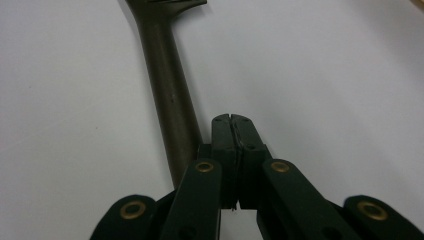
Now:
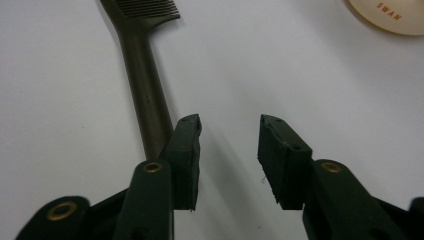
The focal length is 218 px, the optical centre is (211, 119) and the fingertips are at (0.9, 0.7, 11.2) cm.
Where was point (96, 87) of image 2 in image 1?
[112, 82]
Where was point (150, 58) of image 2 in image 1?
[173, 49]
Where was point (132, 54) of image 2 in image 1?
[153, 45]
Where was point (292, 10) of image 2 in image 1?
out of view
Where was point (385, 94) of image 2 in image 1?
out of view
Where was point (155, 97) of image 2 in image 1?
[180, 96]
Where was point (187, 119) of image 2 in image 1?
[220, 119]
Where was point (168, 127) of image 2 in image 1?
[195, 132]
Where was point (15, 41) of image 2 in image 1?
[24, 30]
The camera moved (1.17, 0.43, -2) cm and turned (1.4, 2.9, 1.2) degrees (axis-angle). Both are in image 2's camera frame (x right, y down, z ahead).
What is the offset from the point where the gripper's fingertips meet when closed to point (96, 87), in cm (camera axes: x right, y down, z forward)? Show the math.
In image 1: (112, 82)
Lens distortion: small
Corrected for the turn = (112, 82) rotated by (-1.4, -2.9, -1.2) degrees = (98, 89)
Shift in x = 98 - 96 = 2 px, too small to triangulate
Depth ~ 14.4 cm
Right of the camera = (x - centre x) * depth / focal length = (96 - 211) * 14.4 / 218 = -7.6 cm
Down from the camera = (y - centre y) * depth / focal length = (87 - 119) * 14.4 / 218 = -2.1 cm
Offset = (right, down, depth) - fingertips = (-7.6, -2.1, 14.4) - (0.9, 0.7, 11.2) = (-8.5, -2.8, 3.2) cm
Would the fingertips close on that exact spot? no
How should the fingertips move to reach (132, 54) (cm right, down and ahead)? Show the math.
In image 1: (153, 45)
Lens distortion: small
Corrected for the turn = (153, 45) rotated by (-1.4, -2.9, -1.2) degrees = (140, 51)
Shift in x = 140 - 132 = 8 px, too small to triangulate
Depth ~ 13.7 cm
Right of the camera = (x - centre x) * depth / focal length = (132 - 211) * 13.7 / 218 = -5.0 cm
Down from the camera = (y - centre y) * depth / focal length = (54 - 119) * 13.7 / 218 = -4.1 cm
Offset = (right, down, depth) - fingertips = (-5.0, -4.1, 13.7) - (0.9, 0.7, 11.2) = (-5.9, -4.8, 2.5) cm
Would the fingertips close on that exact spot? no
